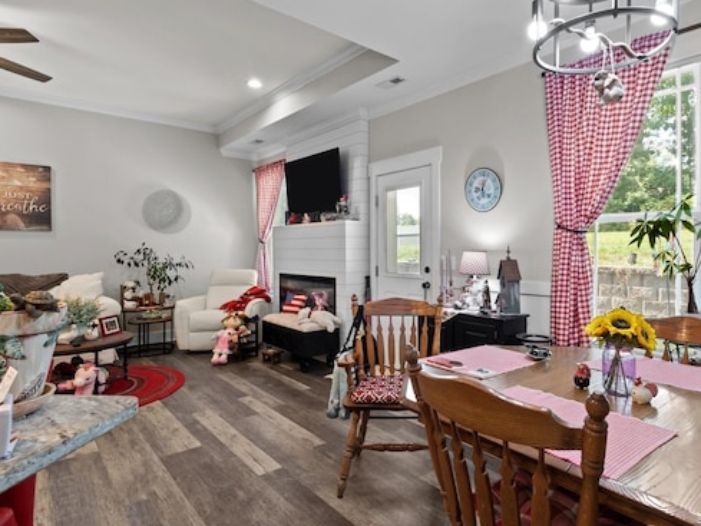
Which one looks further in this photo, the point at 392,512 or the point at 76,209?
the point at 76,209

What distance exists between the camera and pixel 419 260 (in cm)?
424

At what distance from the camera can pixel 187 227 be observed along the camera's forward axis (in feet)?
20.6

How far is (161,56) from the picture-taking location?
410 cm

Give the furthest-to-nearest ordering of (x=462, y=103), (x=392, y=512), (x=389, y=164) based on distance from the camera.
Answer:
(x=389, y=164), (x=462, y=103), (x=392, y=512)

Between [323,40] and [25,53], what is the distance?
2.65 meters

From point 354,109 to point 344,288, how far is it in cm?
193

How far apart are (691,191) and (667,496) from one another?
245 centimetres

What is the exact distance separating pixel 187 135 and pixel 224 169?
2.14ft

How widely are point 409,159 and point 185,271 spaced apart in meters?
3.64

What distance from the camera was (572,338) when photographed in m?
2.88

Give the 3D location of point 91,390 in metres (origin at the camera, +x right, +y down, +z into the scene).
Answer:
(-2.15, 1.07, 3.84)

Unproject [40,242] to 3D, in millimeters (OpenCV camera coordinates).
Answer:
(-3483, -220, 5329)

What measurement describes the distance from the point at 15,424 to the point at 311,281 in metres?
4.40

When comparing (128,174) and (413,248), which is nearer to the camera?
(413,248)

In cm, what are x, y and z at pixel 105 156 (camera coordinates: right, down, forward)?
(-296, -129, 569)

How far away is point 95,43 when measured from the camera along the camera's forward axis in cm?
392

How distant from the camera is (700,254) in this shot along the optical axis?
2.46 meters

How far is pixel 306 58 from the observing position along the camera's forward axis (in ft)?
13.3

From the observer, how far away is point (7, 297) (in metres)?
0.97

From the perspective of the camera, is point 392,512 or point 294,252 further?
point 294,252

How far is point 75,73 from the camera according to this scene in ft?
15.1

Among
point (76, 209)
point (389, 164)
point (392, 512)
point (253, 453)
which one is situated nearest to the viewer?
point (392, 512)
